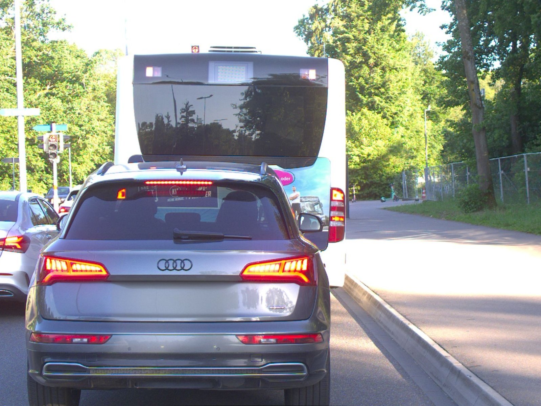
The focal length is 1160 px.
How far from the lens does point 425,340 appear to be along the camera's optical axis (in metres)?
10.1

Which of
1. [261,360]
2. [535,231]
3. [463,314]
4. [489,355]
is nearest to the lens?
[261,360]

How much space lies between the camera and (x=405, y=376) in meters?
9.15

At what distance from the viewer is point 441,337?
10.2m

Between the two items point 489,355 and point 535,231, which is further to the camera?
point 535,231

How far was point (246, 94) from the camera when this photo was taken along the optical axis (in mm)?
12313

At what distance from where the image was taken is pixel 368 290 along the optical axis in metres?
15.0

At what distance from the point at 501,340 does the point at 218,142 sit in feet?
13.0

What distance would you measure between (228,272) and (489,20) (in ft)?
130

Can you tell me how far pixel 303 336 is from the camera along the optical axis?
21.9 ft

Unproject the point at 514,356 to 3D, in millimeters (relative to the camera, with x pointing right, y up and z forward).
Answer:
(1877, -1172, 8952)

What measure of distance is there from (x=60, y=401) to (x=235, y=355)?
126 cm

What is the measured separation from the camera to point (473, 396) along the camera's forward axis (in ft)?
25.7

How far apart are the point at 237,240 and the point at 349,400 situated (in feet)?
6.66

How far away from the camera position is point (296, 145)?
12344mm

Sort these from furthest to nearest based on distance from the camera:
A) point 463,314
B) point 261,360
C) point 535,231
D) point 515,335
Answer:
point 535,231
point 463,314
point 515,335
point 261,360

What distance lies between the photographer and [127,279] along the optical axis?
6524mm

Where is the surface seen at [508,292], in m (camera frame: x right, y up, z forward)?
(2.79, -1.05, 13.66)

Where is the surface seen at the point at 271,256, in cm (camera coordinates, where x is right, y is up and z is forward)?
(0, -31, 666)

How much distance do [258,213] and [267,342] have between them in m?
0.77

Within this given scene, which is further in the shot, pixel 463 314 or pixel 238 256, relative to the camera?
pixel 463 314

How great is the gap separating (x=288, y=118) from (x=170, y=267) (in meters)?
5.94

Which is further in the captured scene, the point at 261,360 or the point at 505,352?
the point at 505,352
